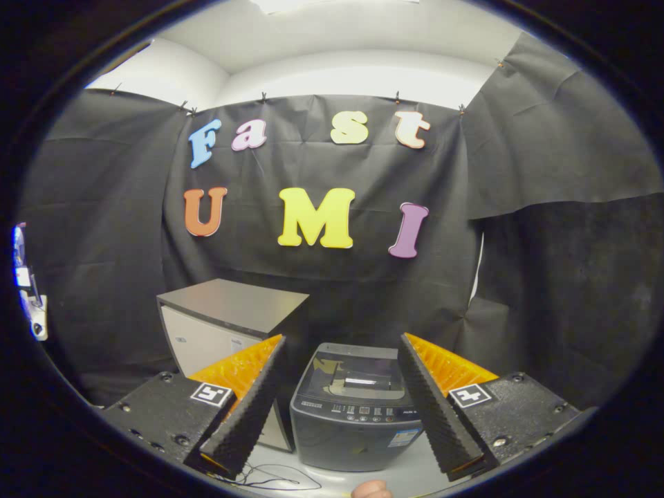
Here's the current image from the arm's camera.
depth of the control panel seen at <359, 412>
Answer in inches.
about 16.0 inches
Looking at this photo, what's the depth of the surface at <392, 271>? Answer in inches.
about 40.3 inches
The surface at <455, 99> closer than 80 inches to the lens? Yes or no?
yes
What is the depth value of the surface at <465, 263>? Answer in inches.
about 34.9 inches
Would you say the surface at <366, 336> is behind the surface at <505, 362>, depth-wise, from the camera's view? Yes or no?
yes
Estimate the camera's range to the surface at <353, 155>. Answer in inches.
about 39.2 inches
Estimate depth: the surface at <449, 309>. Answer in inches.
about 35.4 inches
